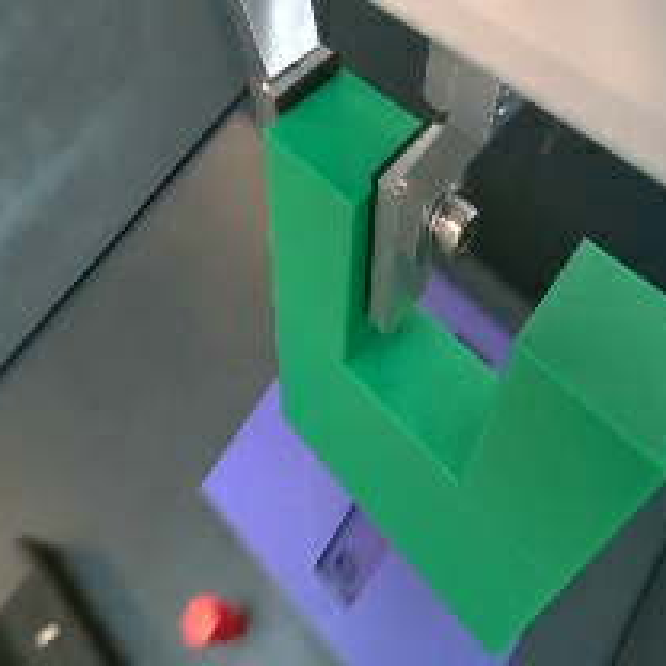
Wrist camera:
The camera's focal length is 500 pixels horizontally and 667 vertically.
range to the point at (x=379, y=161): 4.7 inches
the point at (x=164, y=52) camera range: 21.1 inches
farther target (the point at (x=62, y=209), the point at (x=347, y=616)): the point at (x=62, y=209)
